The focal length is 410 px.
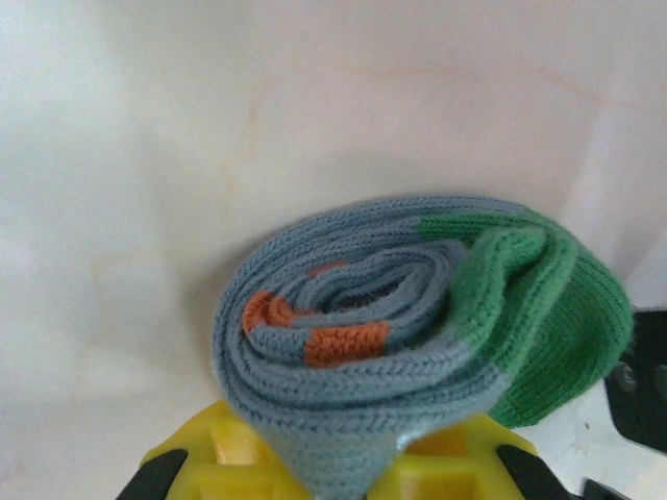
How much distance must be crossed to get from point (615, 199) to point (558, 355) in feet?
0.150

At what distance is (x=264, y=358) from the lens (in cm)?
7.6

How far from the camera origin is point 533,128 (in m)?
0.090

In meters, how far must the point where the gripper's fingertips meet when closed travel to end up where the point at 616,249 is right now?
0.089

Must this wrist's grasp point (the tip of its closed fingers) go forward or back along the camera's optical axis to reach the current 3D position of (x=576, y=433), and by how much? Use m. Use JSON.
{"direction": "forward", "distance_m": 0.063}

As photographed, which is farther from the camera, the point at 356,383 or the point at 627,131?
the point at 627,131

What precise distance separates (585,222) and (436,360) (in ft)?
0.227

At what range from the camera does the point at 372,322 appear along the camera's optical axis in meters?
0.077

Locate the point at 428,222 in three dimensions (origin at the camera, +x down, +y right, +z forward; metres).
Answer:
(-0.006, 0.021, 0.090)

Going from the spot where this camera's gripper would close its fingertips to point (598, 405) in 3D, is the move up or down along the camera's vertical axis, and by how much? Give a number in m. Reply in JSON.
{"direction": "down", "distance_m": 0.024}

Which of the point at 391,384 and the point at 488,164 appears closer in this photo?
the point at 391,384

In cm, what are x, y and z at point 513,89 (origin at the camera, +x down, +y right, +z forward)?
(-3.3, 3.7, 8.4)

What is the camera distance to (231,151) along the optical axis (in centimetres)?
7.4

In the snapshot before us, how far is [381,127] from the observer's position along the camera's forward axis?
0.263 feet

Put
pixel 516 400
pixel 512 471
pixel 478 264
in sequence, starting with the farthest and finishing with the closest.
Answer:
1. pixel 516 400
2. pixel 478 264
3. pixel 512 471

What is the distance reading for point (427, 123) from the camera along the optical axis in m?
0.082

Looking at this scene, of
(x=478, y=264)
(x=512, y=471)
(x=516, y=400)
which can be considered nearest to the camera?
(x=512, y=471)

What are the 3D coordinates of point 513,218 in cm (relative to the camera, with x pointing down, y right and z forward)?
(-0.7, 4.1, 9.4)

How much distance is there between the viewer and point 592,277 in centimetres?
10.4

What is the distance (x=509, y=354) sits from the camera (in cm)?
7.3

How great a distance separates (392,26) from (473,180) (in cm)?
3.7

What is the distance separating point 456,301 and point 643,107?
70mm

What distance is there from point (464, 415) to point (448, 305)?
0.020m

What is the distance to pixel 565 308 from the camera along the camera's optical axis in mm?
109

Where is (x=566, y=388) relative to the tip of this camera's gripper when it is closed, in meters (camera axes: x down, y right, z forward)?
(0.005, 0.065, 0.024)

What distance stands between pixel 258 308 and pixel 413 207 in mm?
39
